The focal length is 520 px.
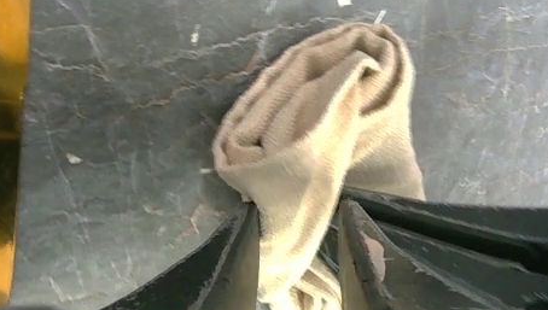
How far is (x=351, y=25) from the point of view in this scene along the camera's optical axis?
0.18 meters

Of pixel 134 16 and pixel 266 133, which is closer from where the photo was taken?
pixel 134 16

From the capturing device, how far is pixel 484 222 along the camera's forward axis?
158 millimetres

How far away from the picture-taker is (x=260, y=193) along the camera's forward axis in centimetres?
15.5

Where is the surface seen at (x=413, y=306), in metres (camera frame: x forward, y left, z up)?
(0.076, -0.021, -0.022)

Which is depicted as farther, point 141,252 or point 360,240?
point 141,252

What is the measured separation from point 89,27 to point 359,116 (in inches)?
3.24

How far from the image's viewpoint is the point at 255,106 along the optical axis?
0.526 feet

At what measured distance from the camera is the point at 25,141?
0.12 m

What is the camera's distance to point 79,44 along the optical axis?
0.12 m

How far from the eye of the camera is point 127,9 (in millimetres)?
130

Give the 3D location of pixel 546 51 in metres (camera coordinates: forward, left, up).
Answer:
(0.324, -0.175, 0.067)

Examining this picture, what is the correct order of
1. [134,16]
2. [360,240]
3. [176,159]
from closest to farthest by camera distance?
[360,240]
[134,16]
[176,159]

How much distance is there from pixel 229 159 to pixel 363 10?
0.259ft

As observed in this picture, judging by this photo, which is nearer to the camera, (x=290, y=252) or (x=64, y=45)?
(x=64, y=45)

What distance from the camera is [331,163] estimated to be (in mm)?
158

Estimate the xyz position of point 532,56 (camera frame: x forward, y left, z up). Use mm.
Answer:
(312, -160, 61)

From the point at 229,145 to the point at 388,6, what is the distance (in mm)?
91

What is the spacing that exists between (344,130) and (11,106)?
0.09 meters

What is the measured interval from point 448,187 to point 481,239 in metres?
0.13

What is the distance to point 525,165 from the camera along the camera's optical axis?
358 mm

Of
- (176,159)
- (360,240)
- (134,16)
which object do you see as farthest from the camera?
(176,159)

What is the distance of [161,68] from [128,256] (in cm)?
5.4
